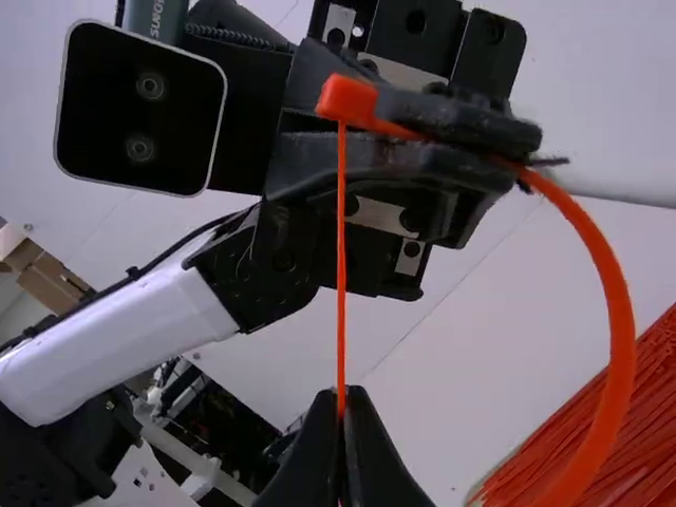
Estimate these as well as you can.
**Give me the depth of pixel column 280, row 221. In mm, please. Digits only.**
133

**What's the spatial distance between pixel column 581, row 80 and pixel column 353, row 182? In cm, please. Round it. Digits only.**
63

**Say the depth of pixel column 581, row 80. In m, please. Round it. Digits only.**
0.57

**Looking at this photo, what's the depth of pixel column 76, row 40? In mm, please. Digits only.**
106

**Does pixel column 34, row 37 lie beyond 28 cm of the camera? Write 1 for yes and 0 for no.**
1

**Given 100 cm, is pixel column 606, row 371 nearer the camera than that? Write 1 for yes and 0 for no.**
1

